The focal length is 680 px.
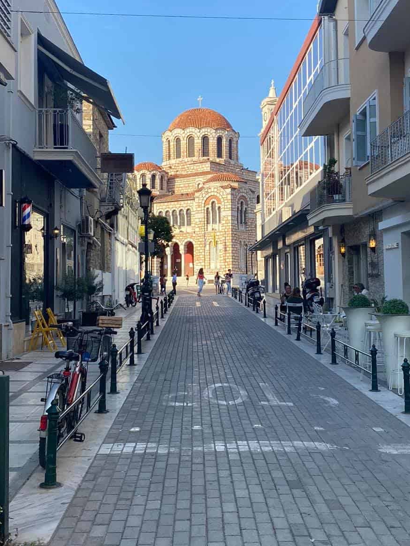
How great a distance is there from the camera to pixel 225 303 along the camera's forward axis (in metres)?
38.7

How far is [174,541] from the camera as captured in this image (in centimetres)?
487

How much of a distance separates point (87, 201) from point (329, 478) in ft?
67.2

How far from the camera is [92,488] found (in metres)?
6.07

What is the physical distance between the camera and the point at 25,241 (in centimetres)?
1579

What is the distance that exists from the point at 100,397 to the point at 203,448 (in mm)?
2335

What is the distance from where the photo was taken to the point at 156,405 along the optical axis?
9.71 m

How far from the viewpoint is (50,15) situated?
62.3 feet

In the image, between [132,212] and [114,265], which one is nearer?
[114,265]

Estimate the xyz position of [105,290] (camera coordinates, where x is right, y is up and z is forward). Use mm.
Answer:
(-4291, -753, 29456)

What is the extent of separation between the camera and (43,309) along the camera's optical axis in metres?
17.6

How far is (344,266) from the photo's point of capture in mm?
23469

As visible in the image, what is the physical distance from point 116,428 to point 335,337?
740 centimetres

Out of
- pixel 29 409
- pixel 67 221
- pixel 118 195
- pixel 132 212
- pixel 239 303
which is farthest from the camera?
pixel 132 212

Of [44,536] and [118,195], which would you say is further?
[118,195]

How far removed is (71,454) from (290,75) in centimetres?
2841

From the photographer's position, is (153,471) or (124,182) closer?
(153,471)

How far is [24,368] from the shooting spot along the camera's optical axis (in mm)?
13188

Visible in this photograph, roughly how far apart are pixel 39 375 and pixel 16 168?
4.86 meters

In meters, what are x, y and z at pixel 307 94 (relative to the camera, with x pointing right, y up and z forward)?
(4.01, 7.00, 26.27)

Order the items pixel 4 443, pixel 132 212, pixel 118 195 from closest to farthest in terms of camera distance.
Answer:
pixel 4 443 < pixel 118 195 < pixel 132 212

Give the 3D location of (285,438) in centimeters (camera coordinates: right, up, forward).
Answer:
(91, -187, 776)

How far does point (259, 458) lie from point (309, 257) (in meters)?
24.5
